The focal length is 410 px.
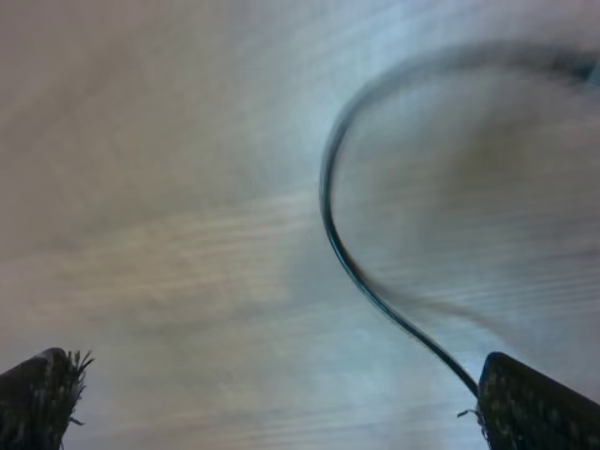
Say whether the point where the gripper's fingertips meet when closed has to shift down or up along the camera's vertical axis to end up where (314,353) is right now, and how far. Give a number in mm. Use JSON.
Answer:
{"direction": "down", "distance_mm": 52}

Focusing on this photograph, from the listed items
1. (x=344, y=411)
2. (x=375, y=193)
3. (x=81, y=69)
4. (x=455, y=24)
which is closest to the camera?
(x=455, y=24)

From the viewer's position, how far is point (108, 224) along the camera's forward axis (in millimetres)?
287

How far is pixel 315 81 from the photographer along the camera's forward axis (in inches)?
8.46

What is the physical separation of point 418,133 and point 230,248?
0.135 meters

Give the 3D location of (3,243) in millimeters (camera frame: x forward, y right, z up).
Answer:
(327, -248, -15)

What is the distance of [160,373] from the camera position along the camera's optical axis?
32.5 centimetres

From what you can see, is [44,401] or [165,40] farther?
[165,40]

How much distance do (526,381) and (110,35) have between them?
266mm

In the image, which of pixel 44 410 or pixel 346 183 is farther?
pixel 346 183

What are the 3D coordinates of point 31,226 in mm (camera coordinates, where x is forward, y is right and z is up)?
(310, -212, -1)

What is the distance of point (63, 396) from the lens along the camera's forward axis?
8.4 cm

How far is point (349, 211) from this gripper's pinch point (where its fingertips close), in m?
0.149

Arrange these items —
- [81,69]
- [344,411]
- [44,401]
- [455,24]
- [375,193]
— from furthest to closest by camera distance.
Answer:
[344,411]
[81,69]
[375,193]
[455,24]
[44,401]

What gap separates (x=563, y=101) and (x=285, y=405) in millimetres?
255

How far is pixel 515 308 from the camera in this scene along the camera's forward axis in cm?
22.7

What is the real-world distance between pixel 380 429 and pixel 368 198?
0.543ft

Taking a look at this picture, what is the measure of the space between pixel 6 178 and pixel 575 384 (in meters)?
0.406

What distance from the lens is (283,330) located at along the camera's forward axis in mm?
276

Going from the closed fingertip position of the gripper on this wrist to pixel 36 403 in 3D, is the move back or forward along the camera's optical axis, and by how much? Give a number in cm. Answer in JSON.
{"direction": "back", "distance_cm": 2.0}

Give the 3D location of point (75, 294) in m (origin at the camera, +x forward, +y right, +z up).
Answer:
(0.322, -0.183, -0.057)

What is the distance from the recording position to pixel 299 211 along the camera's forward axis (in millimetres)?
243

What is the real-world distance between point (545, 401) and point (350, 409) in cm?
23.0

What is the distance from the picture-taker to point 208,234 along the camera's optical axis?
26.6 cm

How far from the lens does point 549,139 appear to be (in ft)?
0.639

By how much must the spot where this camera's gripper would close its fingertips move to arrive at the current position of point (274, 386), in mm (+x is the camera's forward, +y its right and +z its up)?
(200, -15, -84)

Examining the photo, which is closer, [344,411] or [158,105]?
[158,105]
